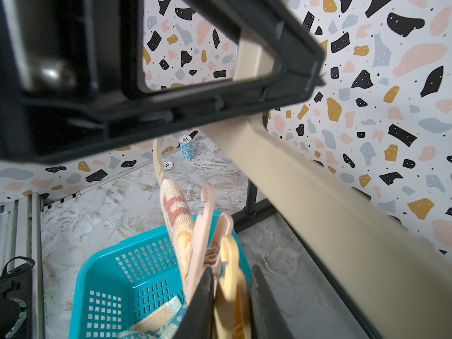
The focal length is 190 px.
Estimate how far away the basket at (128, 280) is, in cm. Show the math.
Real size ≈ 14.3 cm
Edges: (102, 250), (136, 322)
Size in pixels = √((136 − 102)² + (322 − 250)²) = 80 px
Distance from the camera = focal length × real size ÷ size in pixels = 190 × 14.3 ÷ 80 = 34.0 cm
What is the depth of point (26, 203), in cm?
51.8
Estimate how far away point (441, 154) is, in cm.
37.8
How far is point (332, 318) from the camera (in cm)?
35.9
